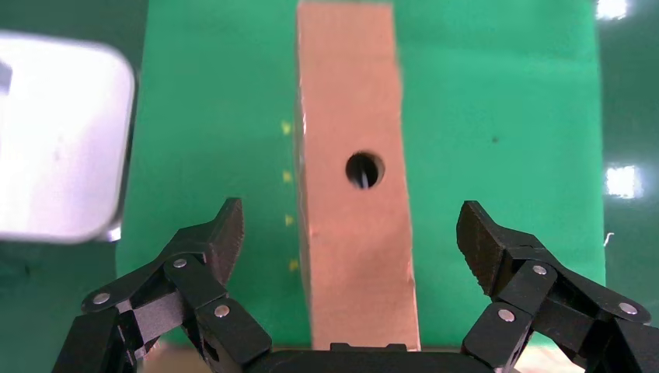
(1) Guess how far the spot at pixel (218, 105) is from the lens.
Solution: Estimated at 42.2 centimetres.
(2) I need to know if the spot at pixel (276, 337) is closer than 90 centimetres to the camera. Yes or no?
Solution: yes
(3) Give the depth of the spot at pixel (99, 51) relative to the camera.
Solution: It's about 43.4 centimetres away.
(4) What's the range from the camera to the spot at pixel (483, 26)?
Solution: 44.2 centimetres or so.
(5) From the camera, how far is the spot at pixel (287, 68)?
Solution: Close to 42.9 centimetres.
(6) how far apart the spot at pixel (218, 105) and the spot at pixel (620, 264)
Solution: About 53.5 centimetres.
